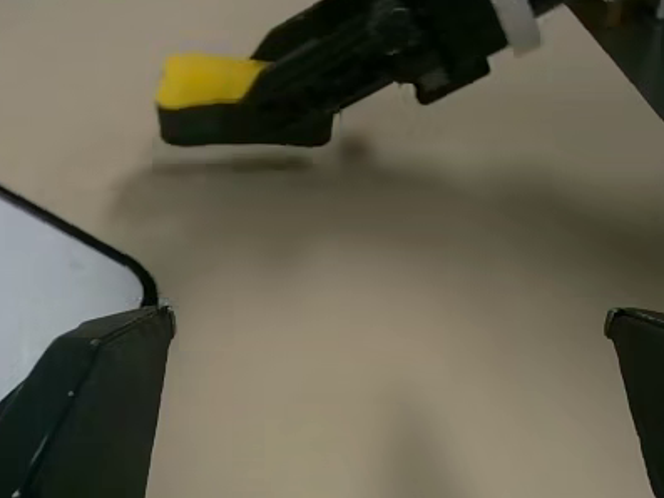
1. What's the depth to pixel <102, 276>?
about 7.8 inches
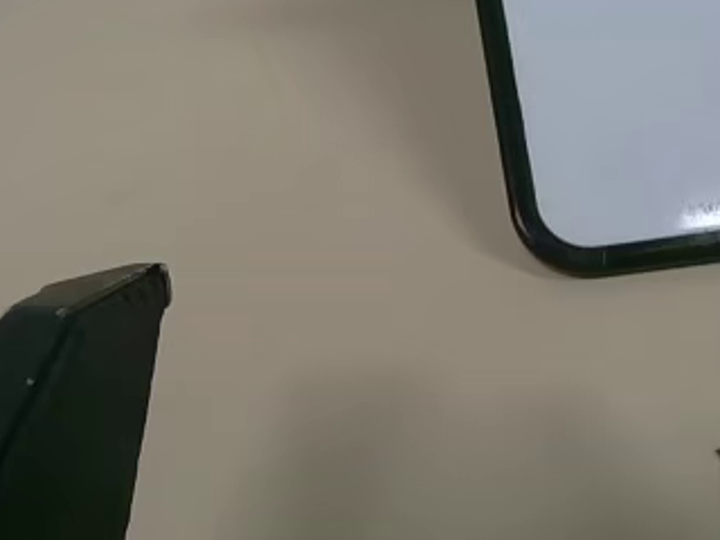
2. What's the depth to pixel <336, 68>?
about 9.6 inches
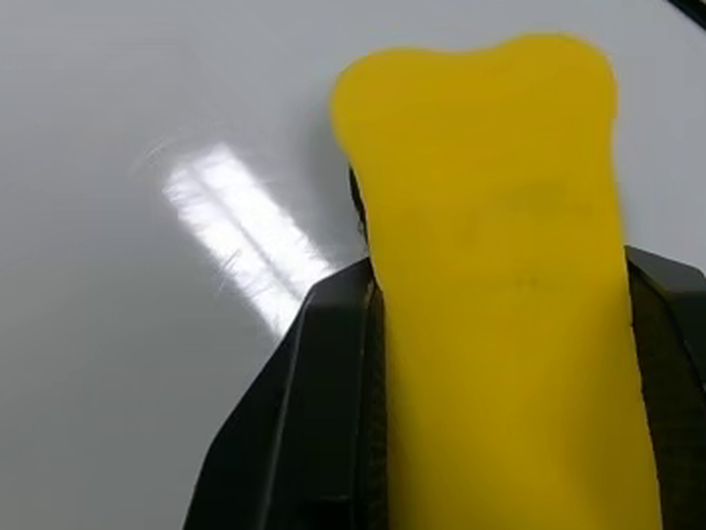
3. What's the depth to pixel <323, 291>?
about 3.4 inches
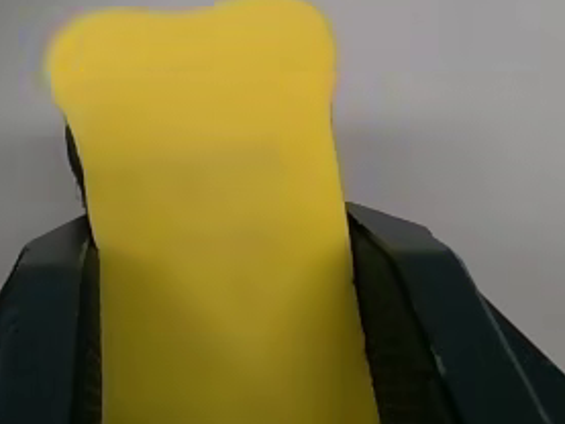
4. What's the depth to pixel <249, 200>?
about 3.5 inches
